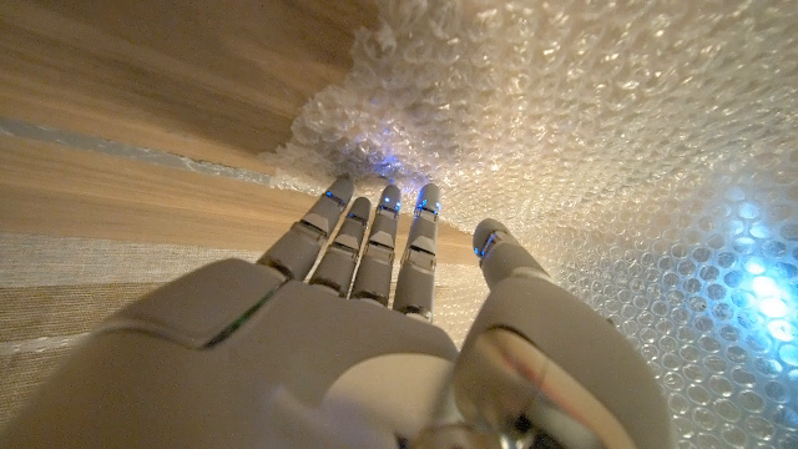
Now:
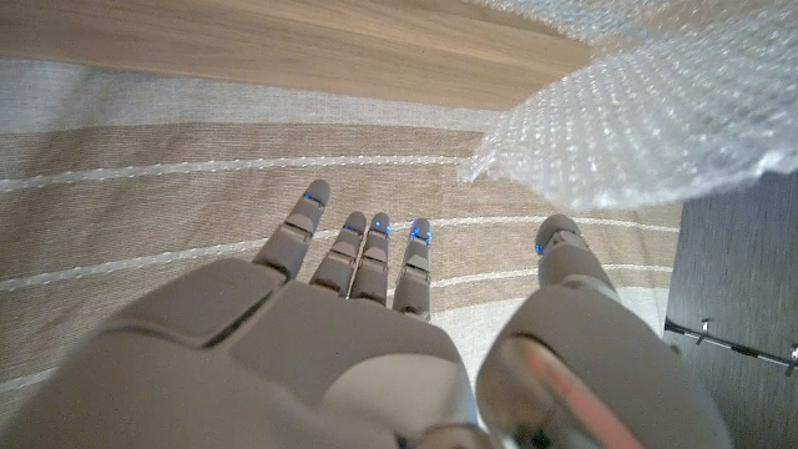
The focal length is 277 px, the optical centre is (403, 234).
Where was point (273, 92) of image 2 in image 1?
[101, 245]
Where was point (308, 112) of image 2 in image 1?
[153, 269]
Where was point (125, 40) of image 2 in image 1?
out of view
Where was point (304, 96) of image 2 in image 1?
[152, 249]
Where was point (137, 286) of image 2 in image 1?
out of view
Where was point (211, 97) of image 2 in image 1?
out of view
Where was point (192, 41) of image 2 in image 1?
out of view
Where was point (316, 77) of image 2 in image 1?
[164, 235]
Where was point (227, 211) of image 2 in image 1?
out of view
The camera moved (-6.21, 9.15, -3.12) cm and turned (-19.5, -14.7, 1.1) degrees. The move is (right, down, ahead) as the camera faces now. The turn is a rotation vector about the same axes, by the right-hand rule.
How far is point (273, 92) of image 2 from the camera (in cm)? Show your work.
Match in image 1: (101, 245)
Lens distortion: small, but non-square pixels can throw off triangulation
Depth ≈ 41.1 cm
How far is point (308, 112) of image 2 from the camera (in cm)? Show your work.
Match in image 1: (153, 269)
Lens distortion: small, but non-square pixels can throw off triangulation
Depth ≈ 43.0 cm
